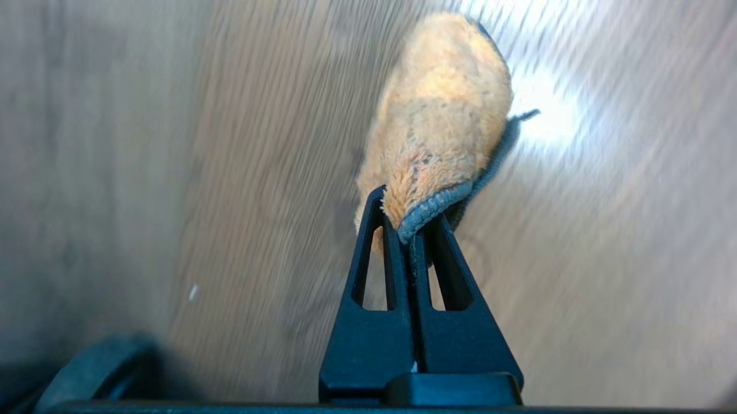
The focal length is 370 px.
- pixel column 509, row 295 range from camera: 381 millimetres
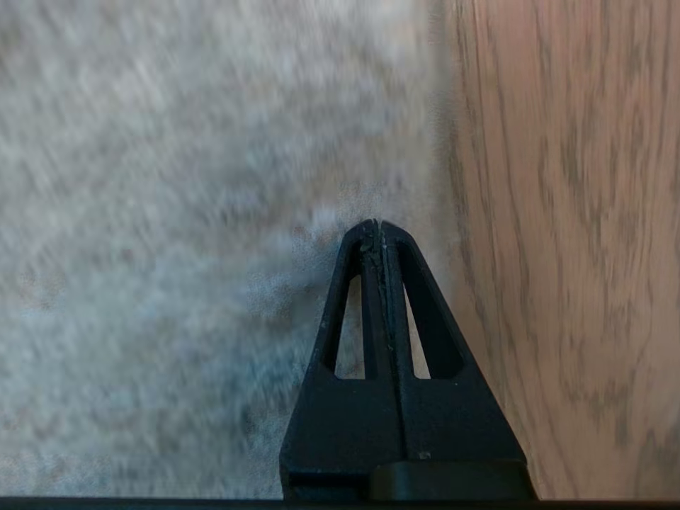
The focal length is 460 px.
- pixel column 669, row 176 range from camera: 189 millimetres
